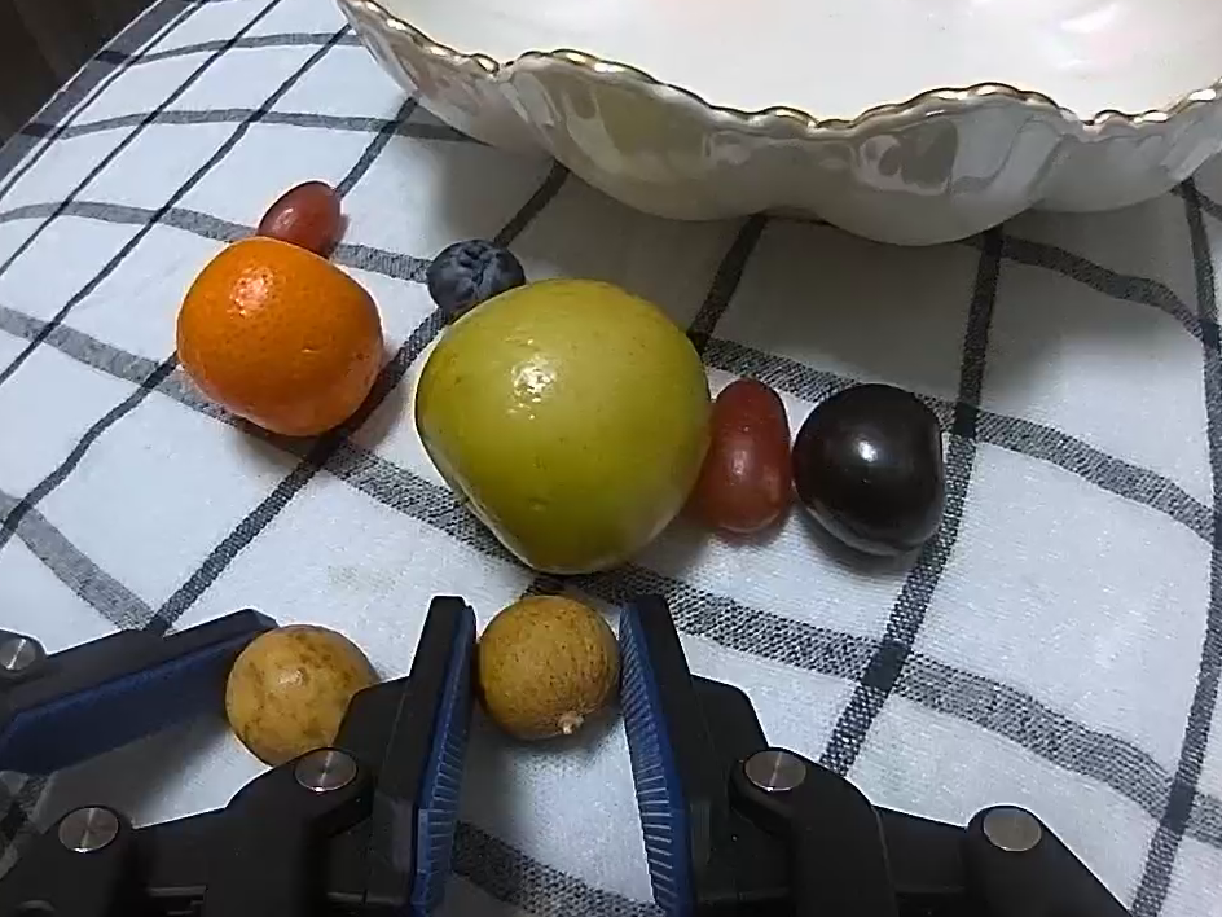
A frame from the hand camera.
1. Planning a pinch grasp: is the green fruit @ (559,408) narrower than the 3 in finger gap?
yes
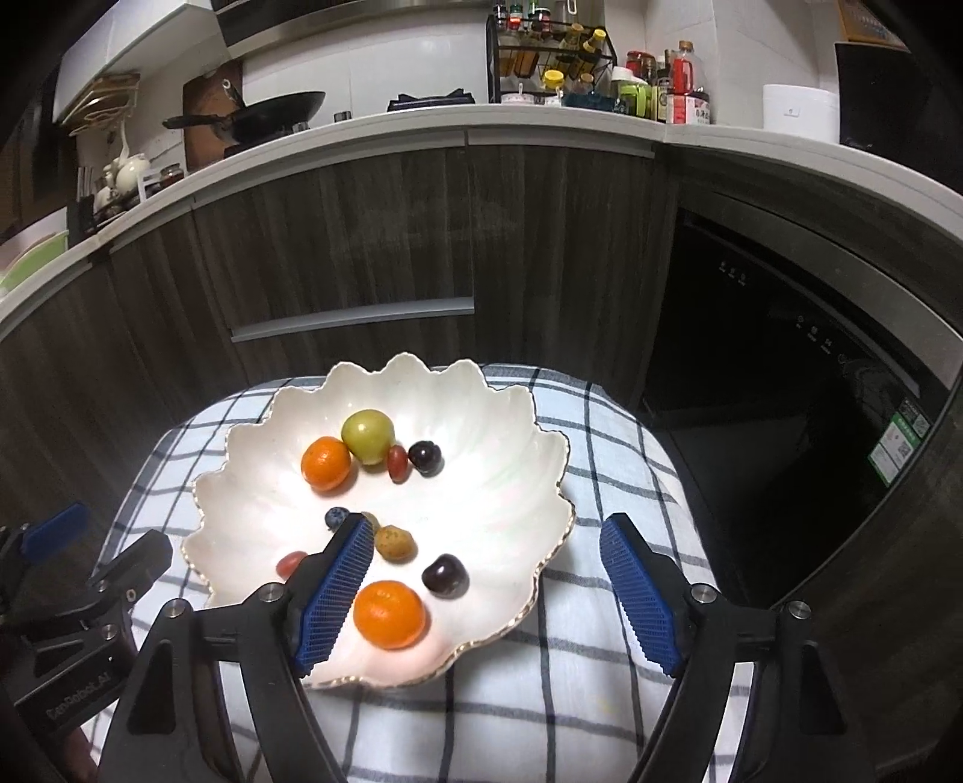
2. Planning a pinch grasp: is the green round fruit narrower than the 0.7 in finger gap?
no
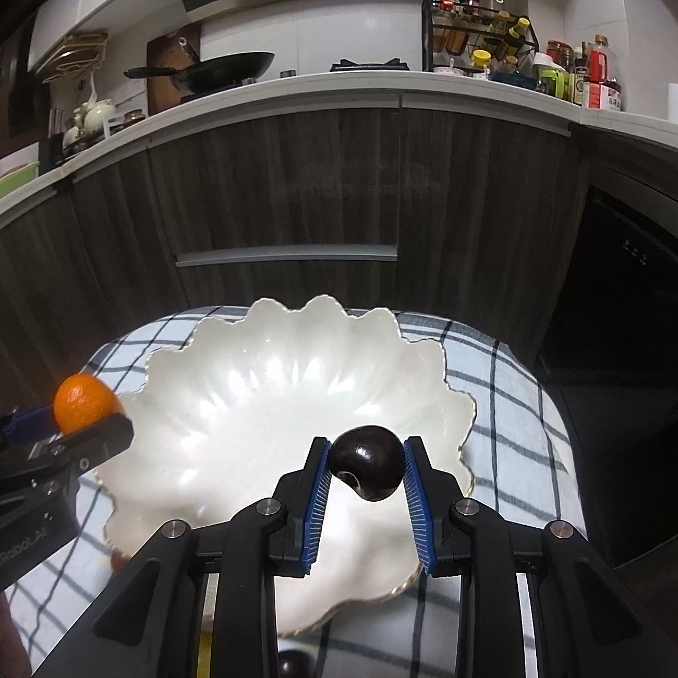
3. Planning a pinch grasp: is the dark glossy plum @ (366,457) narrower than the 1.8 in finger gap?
yes
